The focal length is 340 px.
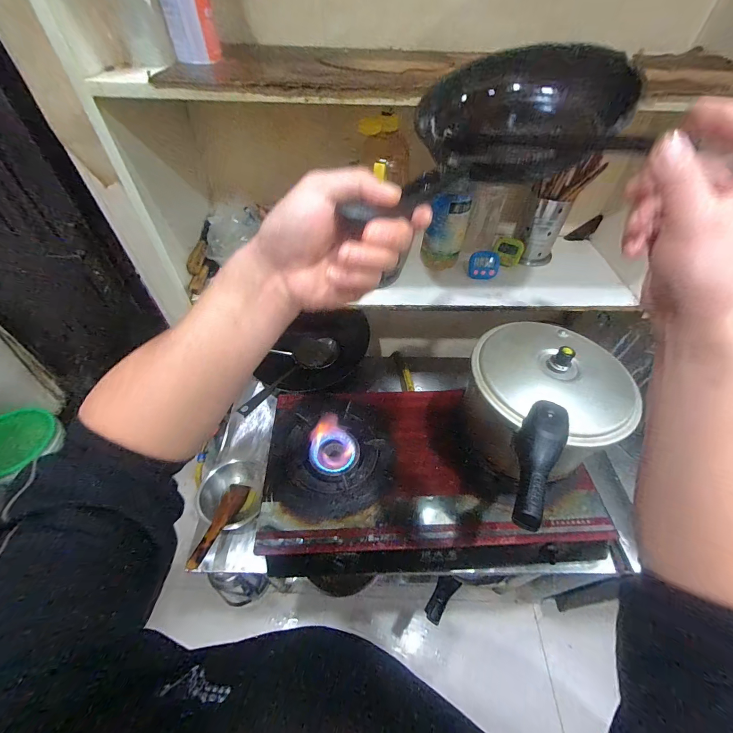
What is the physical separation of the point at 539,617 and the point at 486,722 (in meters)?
0.378

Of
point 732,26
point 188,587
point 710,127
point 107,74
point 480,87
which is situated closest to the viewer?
point 710,127

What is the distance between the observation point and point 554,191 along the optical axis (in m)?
0.722

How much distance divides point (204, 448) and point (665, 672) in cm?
107.9

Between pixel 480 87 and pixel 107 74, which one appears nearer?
pixel 480 87

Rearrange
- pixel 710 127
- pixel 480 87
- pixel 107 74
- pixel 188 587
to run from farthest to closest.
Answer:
pixel 188 587 > pixel 107 74 > pixel 480 87 > pixel 710 127

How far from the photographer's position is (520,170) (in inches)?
15.99

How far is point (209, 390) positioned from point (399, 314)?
3.190ft

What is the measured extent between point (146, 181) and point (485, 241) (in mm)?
722

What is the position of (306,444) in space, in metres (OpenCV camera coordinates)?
(-0.136, 0.177, 0.764)

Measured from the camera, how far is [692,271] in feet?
0.703

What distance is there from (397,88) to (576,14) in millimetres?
468

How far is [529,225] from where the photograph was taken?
796mm

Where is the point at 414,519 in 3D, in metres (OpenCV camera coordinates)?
(0.099, 0.313, 0.691)

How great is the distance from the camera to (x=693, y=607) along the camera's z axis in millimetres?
254

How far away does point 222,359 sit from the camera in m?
0.264

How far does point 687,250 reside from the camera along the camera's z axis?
214 mm

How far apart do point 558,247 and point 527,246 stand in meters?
0.130

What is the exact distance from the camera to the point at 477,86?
1.212ft

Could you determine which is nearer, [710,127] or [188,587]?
[710,127]

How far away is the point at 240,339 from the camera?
261mm

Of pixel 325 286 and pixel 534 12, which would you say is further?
pixel 534 12

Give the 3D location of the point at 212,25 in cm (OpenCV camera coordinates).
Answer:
(-21.9, -48.4, 47.9)
